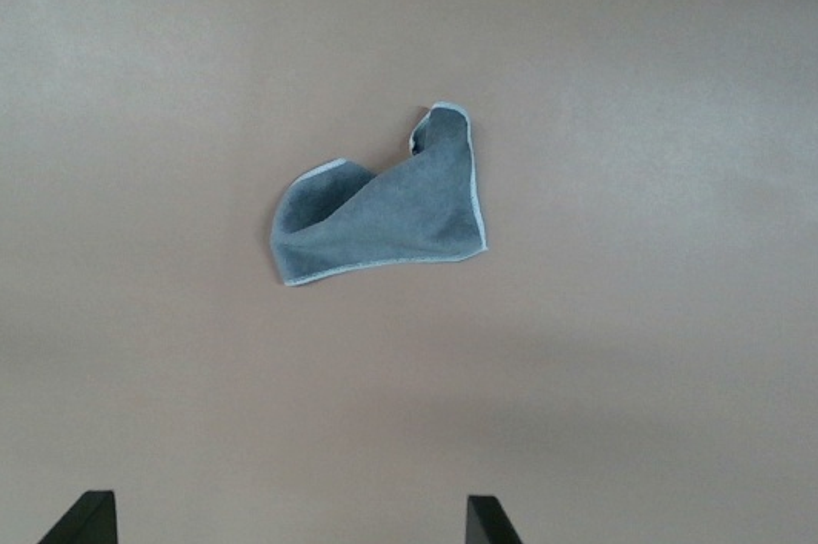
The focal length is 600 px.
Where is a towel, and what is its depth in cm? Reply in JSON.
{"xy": [380, 212], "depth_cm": 52.4}
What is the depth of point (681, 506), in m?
0.647
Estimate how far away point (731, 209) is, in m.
0.581
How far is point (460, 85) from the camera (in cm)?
55.3
